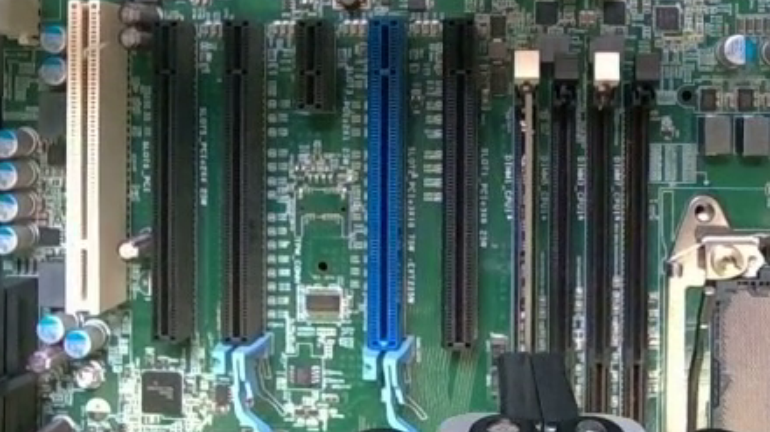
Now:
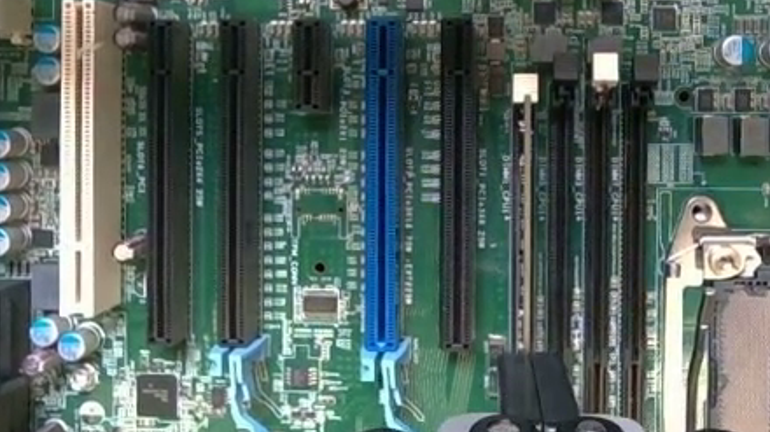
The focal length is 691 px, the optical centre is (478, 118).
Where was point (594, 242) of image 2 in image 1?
[596, 241]
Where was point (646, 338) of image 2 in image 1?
[648, 338]
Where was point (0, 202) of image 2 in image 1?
[8, 200]
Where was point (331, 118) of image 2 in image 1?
[334, 117]
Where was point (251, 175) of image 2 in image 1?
[254, 175]
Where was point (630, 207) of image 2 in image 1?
[632, 206]
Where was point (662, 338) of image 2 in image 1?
[664, 338]
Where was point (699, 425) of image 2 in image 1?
[700, 426]
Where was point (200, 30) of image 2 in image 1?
[204, 30]
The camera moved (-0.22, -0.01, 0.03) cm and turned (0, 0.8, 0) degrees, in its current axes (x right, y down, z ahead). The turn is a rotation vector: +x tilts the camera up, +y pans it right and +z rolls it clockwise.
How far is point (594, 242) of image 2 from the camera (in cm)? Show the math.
Match in image 1: (596, 241)
Lens distortion: small
Without the rotation = (596, 241) rotated by (0, -0.8, 0) degrees = (586, 241)
Disparity in x = 586 - 594 = -8 px, too small to triangulate
Depth by eye ~ 19.2 cm
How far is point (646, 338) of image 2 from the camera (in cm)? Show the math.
Match in image 1: (648, 338)
Lens distortion: small
Without the rotation = (648, 338) rotated by (0, -0.8, 0) degrees = (638, 337)
Disparity in x = 638 - 646 = -8 px, too small to triangulate
Depth by eye ~ 19.2 cm
